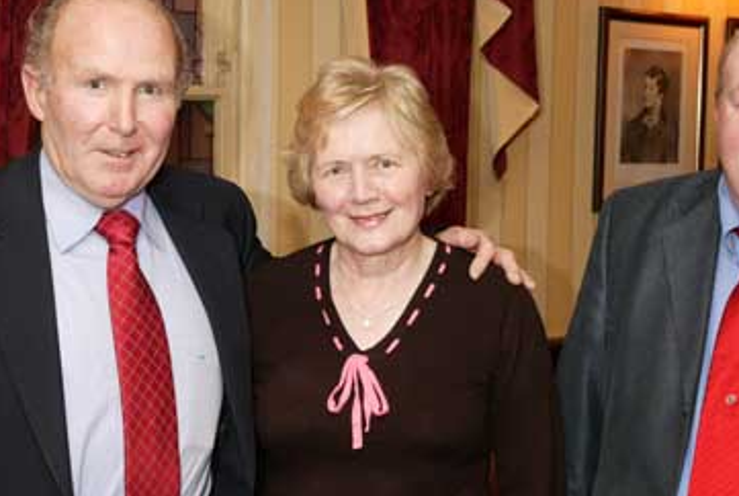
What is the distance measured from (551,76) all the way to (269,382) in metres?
2.66

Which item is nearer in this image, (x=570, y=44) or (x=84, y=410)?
(x=84, y=410)

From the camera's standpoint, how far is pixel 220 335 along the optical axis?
2020mm

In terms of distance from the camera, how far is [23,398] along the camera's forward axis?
1.78 m

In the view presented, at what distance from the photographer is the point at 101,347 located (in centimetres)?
185

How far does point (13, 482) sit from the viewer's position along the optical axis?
5.86 ft

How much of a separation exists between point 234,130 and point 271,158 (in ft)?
0.47

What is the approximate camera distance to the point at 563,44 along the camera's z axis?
4409 millimetres

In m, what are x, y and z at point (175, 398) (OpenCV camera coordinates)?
(-0.32, 0.25, 1.92)

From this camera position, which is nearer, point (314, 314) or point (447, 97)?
point (314, 314)

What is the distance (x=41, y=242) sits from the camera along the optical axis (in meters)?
1.88

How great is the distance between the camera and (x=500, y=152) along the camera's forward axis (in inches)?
159

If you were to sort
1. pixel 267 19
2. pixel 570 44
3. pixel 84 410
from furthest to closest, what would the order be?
pixel 570 44 → pixel 267 19 → pixel 84 410

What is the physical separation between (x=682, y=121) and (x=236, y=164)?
1968mm

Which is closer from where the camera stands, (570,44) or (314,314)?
(314,314)

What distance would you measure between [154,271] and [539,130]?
8.55 feet

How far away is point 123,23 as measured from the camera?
192 centimetres

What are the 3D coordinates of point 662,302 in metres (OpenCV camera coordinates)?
(0.49, 0.09, 1.92)

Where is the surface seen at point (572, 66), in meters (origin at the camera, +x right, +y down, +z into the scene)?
(0.77, -0.69, 4.45)

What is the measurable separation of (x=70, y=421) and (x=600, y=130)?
10.1 feet

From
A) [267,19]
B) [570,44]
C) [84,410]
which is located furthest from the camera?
[570,44]

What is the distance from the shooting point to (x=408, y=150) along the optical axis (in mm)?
1997

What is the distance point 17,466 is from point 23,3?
1.67 m
